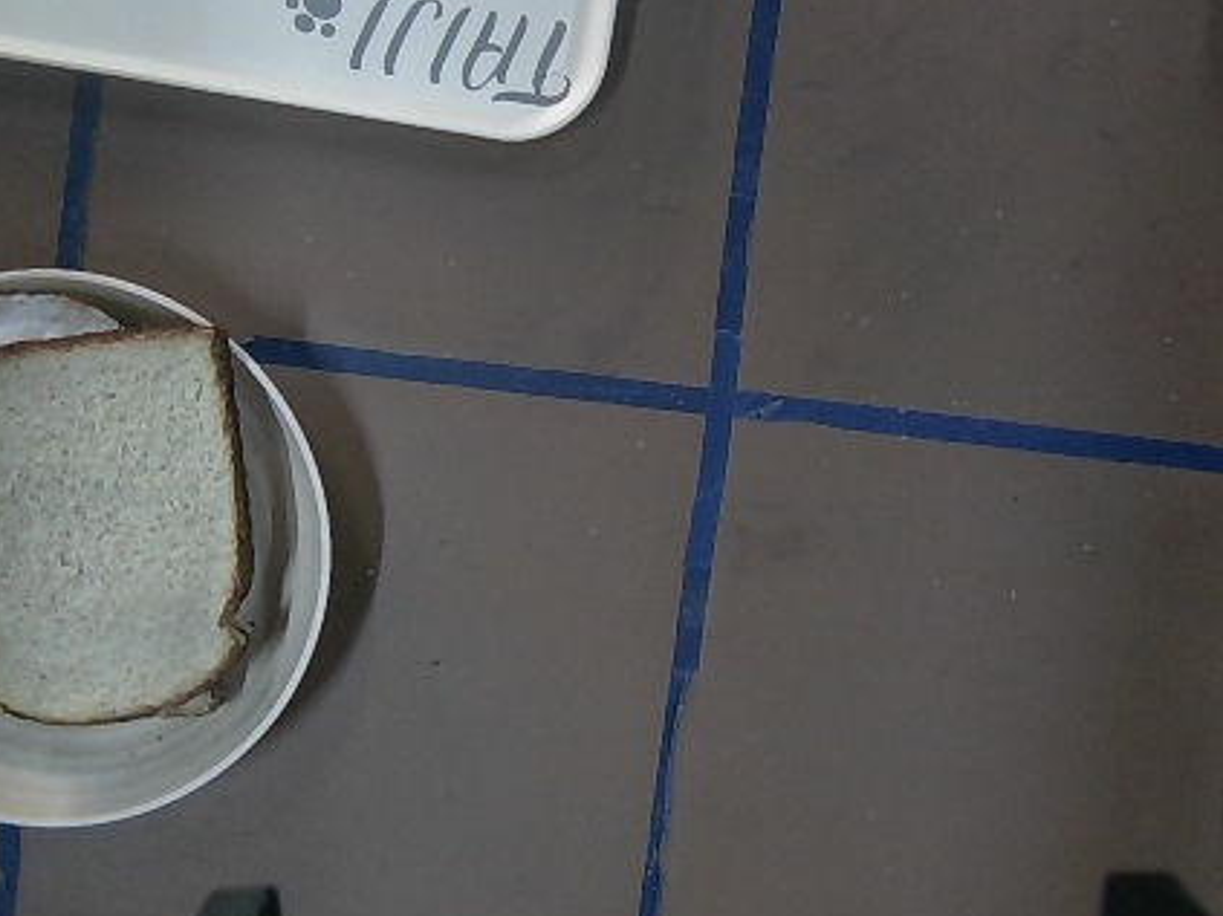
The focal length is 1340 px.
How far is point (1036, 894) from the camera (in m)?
0.510
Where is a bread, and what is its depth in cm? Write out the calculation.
Pixel: (79, 472)
Edge pixels: (55, 340), (98, 719)
Span in pixels = sqrt((98 - 55)^2 + (719 - 340)^2) = 381 px
Actual span ≈ 13.5 cm
Depth = focal length * actual span / span in pixels = 1340 * 13.5 / 381 = 47.5 cm
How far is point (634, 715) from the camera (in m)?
0.507
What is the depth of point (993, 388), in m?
0.502
